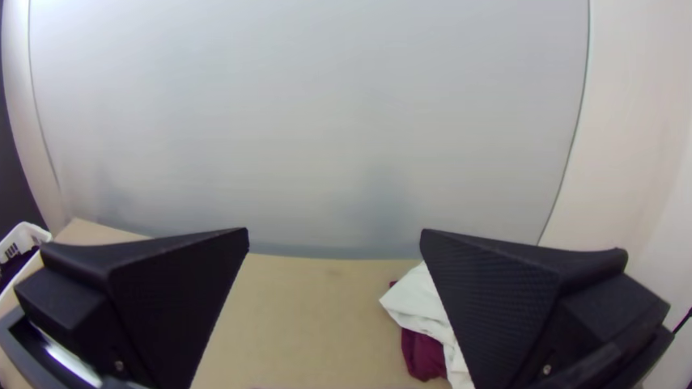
In this image, the depth of the white cloth at <412, 298> is roughly 0.422 metres.
From the viewpoint of this photo, the spot at <392, 357> is 0.384 metres away.
From where the picture was taken, the spot at <460, 143> is about 0.570 metres away.
The depth of the spot at <313, 34> is 0.464 metres.
Measured from the camera, the spot at <132, 231> is 0.762 metres away.
The spot at <524, 224> has a depth from the camera of 0.686 metres.
